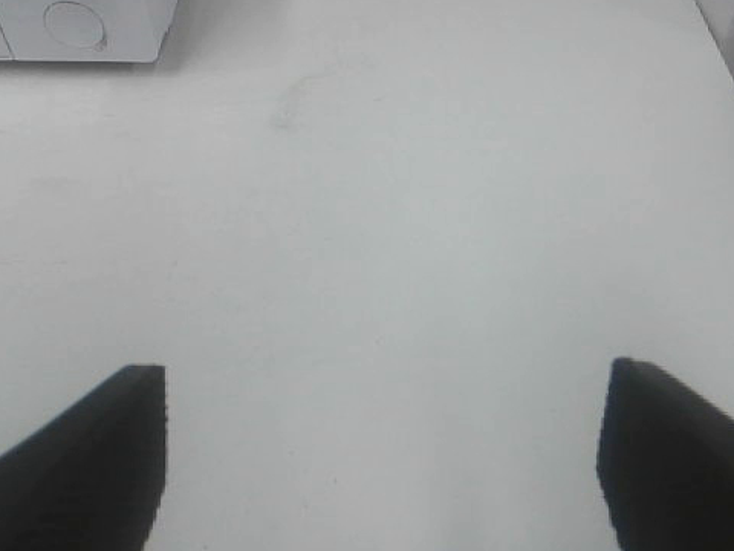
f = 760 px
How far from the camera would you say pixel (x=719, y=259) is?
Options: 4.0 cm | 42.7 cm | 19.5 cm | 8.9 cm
42.7 cm

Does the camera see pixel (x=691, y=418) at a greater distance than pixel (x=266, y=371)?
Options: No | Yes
No

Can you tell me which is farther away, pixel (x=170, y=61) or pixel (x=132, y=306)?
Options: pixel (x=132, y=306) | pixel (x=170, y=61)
pixel (x=170, y=61)

